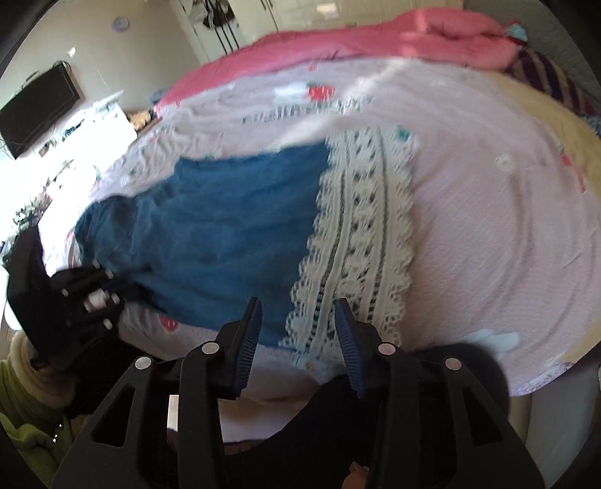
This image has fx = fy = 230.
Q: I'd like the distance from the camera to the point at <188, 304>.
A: 17.9 cm.
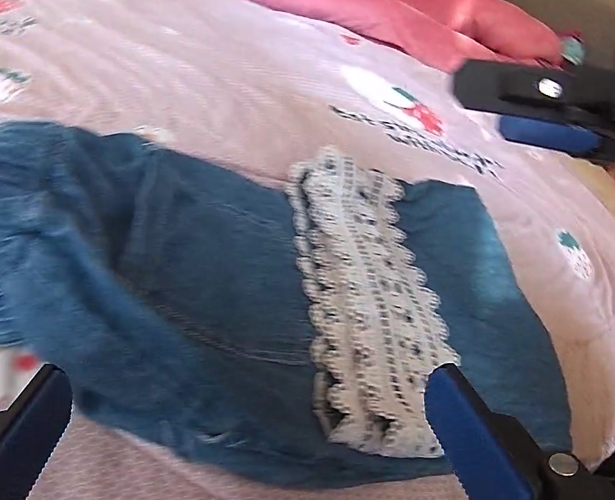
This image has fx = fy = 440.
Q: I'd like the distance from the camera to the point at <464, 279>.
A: 29.3 cm.
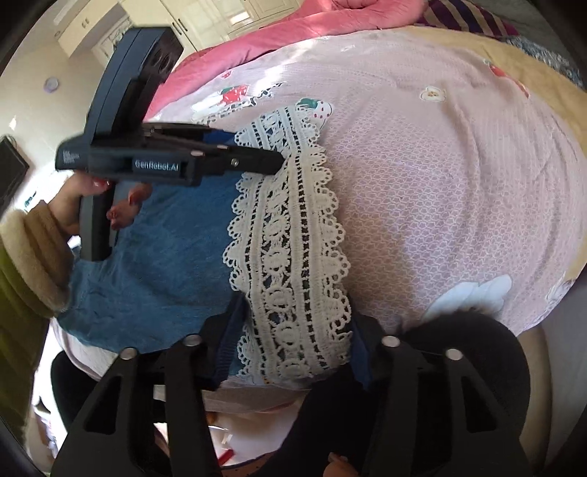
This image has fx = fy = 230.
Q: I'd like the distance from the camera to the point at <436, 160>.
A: 11.8 cm.
